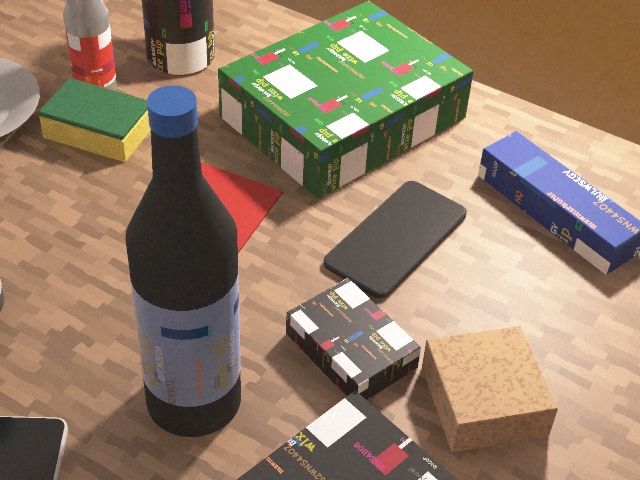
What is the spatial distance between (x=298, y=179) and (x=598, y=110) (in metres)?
1.76

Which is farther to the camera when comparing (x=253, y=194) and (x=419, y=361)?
(x=253, y=194)

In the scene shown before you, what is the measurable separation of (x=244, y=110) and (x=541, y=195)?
300 mm

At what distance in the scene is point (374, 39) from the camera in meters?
1.13

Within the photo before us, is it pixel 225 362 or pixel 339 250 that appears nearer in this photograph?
pixel 225 362

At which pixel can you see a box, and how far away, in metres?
(343, 96), 1.058 metres

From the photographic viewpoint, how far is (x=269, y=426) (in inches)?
33.84

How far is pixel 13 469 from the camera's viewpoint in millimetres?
814

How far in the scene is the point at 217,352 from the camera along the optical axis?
2.585ft

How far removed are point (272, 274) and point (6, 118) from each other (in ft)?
1.12

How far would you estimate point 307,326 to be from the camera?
0.90 m

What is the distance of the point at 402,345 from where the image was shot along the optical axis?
2.904ft

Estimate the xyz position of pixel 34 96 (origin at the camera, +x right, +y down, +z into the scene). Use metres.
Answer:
(-0.290, -0.146, 1.108)

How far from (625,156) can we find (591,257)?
0.537ft

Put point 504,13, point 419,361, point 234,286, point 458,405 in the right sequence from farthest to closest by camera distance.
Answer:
1. point 504,13
2. point 419,361
3. point 458,405
4. point 234,286

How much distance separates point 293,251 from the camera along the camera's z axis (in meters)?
0.99

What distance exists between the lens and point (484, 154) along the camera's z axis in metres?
1.05

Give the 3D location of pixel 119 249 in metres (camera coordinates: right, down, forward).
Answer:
(-0.182, 0.009, 0.988)
